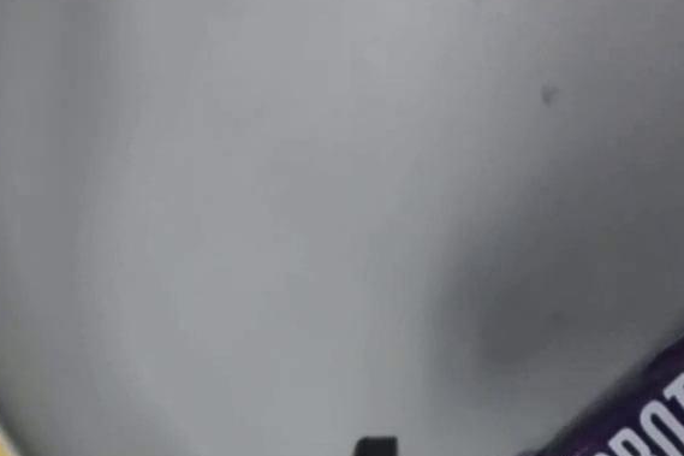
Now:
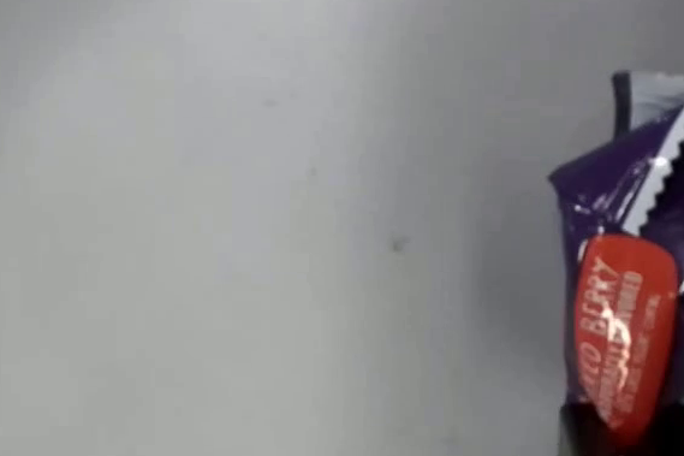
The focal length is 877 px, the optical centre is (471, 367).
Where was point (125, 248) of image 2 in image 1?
[266, 59]
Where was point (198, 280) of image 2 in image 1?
[335, 107]
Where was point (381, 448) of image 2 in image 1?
[484, 319]
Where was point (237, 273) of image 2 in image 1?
[376, 106]
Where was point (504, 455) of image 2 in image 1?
[608, 348]
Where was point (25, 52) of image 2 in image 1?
out of view
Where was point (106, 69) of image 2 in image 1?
out of view
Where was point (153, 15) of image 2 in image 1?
out of view
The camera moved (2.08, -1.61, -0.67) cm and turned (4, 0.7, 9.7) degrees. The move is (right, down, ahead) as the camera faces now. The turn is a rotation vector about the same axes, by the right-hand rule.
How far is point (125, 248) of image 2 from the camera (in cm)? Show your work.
Same point in image 1: (266, 59)
Lens distortion: small
Corrected for the turn = (266, 59) rotated by (-4, -0.7, -9.7) degrees = (216, 164)
Shift in x = 216 - 125 = 91 px
Pixels from centre = 216 - 471 = -255 px
Depth = (focal length * move right - pixels from centre * move ahead) / shift = (877 * 2.08 - (-255) * (-0.67)) / 91 = (1824.16 - 170.85) / 91 = 1653.31 / 91 = 18.2 cm
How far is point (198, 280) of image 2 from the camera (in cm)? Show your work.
Same point in image 1: (335, 107)
Lens distortion: small
Corrected for the turn = (335, 107) rotated by (-4, -0.7, -9.7) degrees = (290, 198)
Shift in x = 290 - 198 = 92 px
Pixels from centre = 290 - 471 = -181 px
Depth = (focal length * move right - pixels from centre * move ahead) / shift = (877 * 2.08 - (-181) * (-0.67)) / 92 = (1824.16 - 121.27) / 92 = 1702.89 / 92 = 18.5 cm
